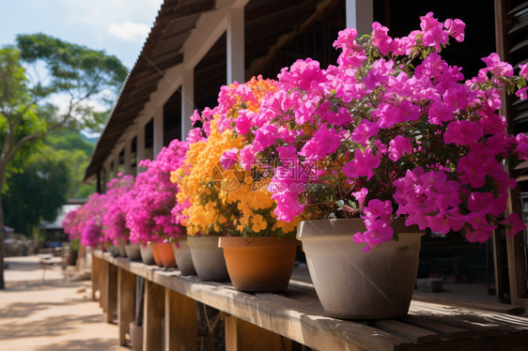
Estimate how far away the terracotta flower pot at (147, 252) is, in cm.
480.1
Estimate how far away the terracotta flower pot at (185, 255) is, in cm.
347.1
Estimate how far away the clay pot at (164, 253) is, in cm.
406.2
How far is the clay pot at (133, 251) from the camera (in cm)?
578.1
